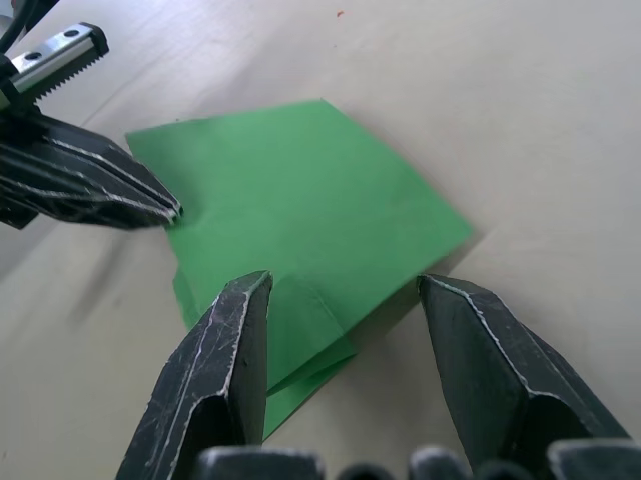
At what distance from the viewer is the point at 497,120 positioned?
0.126 metres

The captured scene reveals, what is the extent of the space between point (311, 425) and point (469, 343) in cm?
5.2

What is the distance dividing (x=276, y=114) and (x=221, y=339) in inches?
4.80

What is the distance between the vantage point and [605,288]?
0.305ft

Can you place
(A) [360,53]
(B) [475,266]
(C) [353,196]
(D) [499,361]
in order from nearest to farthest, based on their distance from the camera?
(D) [499,361] < (B) [475,266] < (C) [353,196] < (A) [360,53]

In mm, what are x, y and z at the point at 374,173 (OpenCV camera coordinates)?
(18, -21, 131)

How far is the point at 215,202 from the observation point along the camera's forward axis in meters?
0.144

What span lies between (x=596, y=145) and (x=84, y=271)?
8.37 inches

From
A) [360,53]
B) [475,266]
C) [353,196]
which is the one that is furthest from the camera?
[360,53]

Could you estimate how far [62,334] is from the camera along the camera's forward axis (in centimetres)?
17.3

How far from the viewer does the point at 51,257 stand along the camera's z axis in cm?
20.7

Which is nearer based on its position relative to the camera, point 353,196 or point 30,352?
point 353,196

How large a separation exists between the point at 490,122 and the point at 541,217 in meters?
0.038

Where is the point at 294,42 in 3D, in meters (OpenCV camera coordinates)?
(-0.014, -0.099, 0.198)

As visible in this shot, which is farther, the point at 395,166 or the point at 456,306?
the point at 395,166

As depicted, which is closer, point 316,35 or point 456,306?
point 456,306

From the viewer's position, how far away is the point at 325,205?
127 millimetres

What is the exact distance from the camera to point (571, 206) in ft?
0.343

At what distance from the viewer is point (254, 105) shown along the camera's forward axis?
0.185 m

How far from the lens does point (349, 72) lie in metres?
0.169

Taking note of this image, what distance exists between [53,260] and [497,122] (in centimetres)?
22.0

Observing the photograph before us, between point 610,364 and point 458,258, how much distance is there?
4.1 centimetres

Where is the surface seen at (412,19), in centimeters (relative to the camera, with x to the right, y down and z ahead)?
(3.9, -9.4, 16.8)
